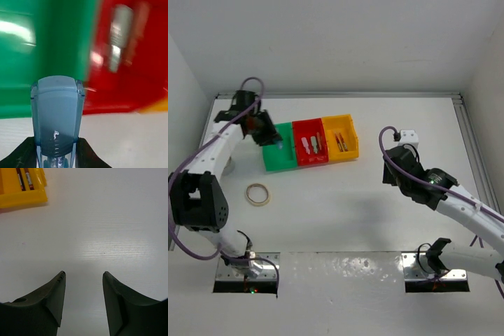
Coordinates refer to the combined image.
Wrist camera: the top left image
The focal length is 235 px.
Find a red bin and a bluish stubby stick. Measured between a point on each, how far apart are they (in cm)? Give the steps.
Red bin: at (152, 41), depth ≈ 29.3 cm
Bluish stubby stick: at (57, 110), depth ≈ 11.7 cm
Offset across the image ≈ 14.7 cm
Depth offset = 29.3 - 11.7 = 17.6 cm
Straight-line distance = √(offset across the image² + depth offset²) = √(14.7² + 17.6²) = 22.9 cm
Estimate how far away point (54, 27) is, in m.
0.251
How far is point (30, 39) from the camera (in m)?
0.258
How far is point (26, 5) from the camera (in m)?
0.243
